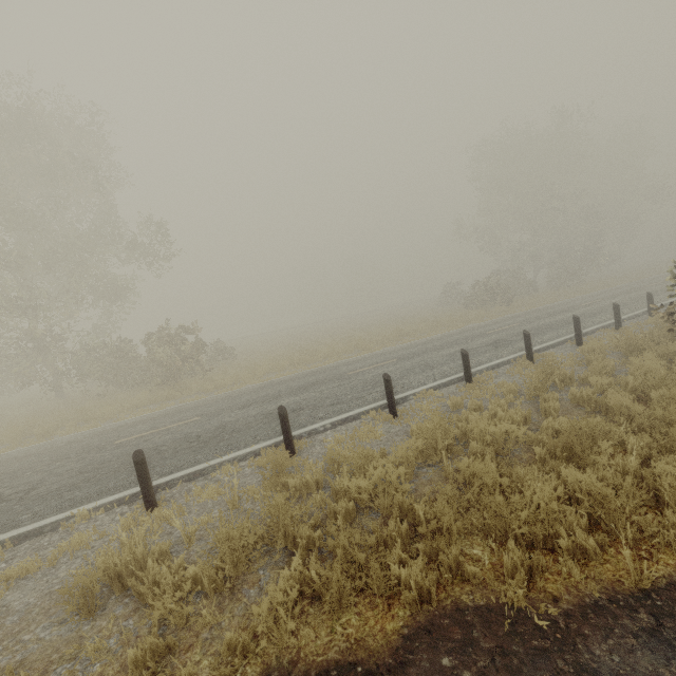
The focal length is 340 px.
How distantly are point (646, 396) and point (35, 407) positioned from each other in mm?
27200

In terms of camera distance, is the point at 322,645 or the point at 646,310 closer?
the point at 322,645

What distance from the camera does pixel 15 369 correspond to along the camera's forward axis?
16609mm

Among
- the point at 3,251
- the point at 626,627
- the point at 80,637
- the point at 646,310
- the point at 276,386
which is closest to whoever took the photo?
the point at 626,627

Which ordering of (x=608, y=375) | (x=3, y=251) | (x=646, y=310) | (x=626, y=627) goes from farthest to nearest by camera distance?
(x=3, y=251)
(x=646, y=310)
(x=608, y=375)
(x=626, y=627)

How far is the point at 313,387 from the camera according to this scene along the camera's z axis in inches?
450

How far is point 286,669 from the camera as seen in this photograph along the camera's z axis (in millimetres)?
2994

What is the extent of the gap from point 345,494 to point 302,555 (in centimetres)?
105

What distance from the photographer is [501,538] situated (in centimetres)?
395

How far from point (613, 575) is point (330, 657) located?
2.81 metres

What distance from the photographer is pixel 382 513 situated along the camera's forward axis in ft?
15.2

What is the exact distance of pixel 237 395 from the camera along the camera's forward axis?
12.6 metres

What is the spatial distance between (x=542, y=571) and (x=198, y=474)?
5844mm

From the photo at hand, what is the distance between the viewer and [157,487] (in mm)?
6410

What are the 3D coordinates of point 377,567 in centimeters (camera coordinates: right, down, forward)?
(41, 238, 350)

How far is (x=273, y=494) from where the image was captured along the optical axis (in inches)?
219

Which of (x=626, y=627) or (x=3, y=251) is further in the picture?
(x=3, y=251)

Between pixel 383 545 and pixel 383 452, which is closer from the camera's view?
pixel 383 545

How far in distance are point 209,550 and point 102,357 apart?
1807 centimetres

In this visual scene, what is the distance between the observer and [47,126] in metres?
19.2

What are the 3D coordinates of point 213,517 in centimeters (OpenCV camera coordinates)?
(-193, 278, 525)

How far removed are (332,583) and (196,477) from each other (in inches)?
166

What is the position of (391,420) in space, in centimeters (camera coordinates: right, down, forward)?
(123, 192, 782)
